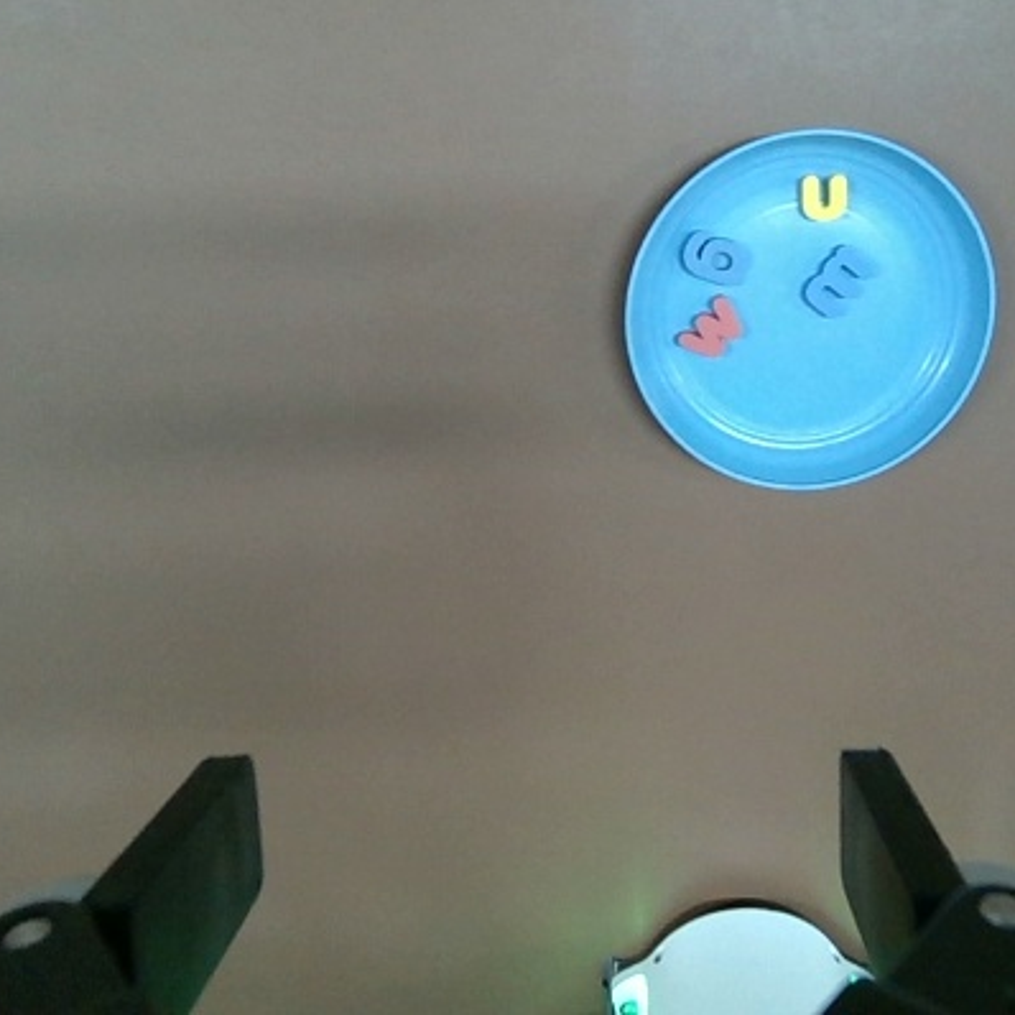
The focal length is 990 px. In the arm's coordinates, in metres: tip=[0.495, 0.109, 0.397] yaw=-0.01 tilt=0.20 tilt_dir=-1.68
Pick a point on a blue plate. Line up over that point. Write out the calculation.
Blue plate: at (812, 286)
Where the gripper would land: (603, 291)
Error right in the picture ≈ 0.112 m
Error up in the picture ≈ 0.003 m
Picture right, in the arm's axes = (cos(yaw), sin(yaw)) = (cos(-0.01), sin(-0.01)) = (1.000, -0.010)
Picture up, in the arm's axes = (-sin(yaw), cos(yaw)) = (0.010, 1.000)
Move = error right × picture right + error up × picture up = 0.112 × (1.000, -0.010) + 0.003 × (0.010, 1.000) = (0.112, 0.002) m
Goal = tip + move = (0.495, 0.109) + (0.112, 0.002) = (0.607, 0.111) m
Length of the move = √(0.112² + 0.002²) = 0.112 m
Lined up before moving (within 0.02 m)? 0.112 ≥ 0.02, so no
